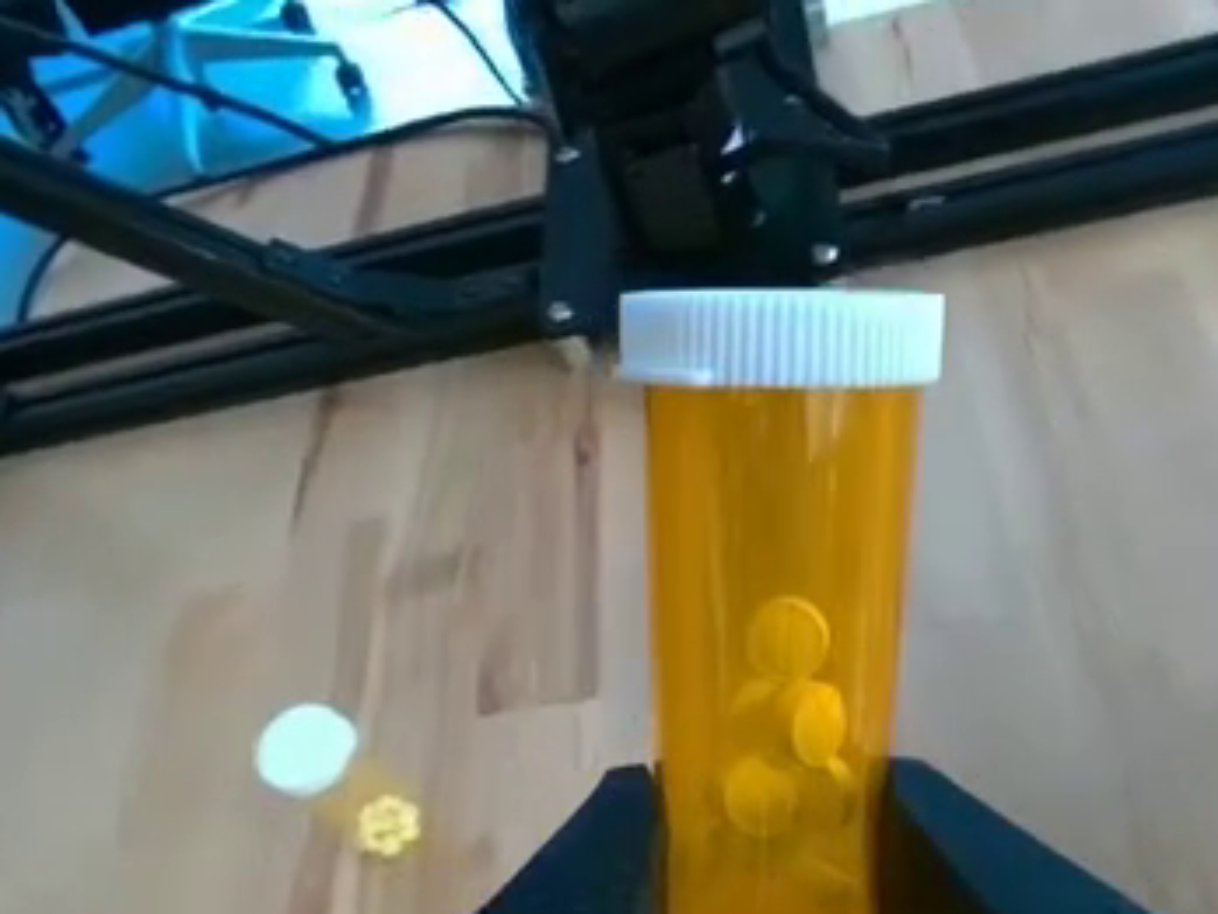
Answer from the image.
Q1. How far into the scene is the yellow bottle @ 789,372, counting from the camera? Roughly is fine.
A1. 9 centimetres

